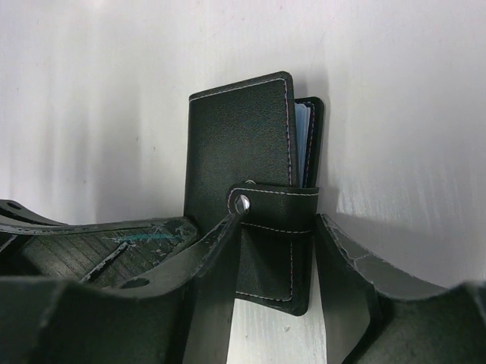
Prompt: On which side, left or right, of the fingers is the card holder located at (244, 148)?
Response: left

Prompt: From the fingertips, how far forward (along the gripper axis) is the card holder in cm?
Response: 3 centimeters

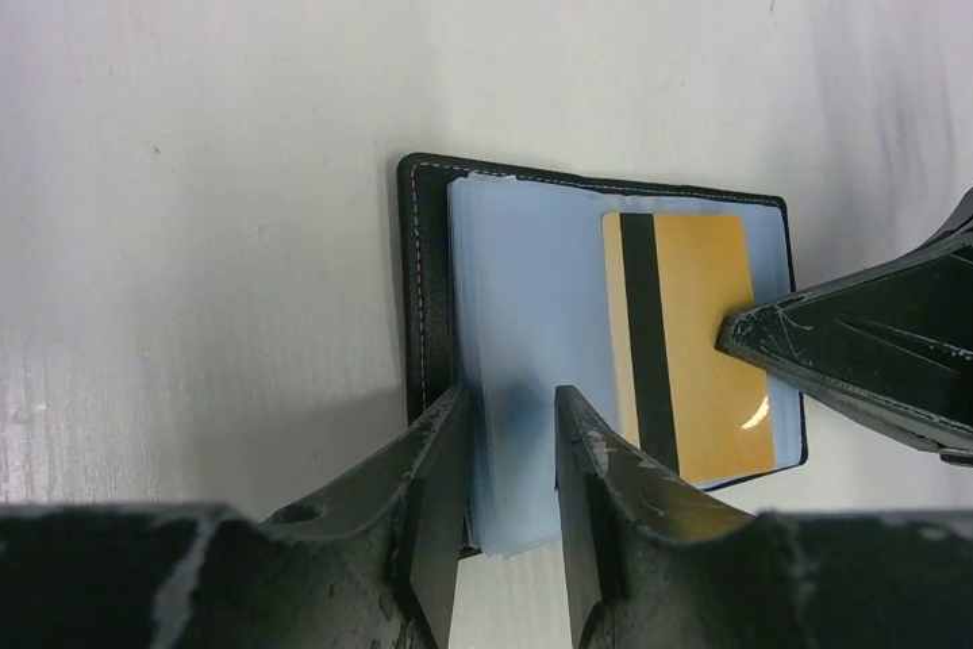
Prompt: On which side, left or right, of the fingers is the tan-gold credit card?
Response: right

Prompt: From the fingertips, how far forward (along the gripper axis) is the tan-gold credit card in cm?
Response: 2 centimeters

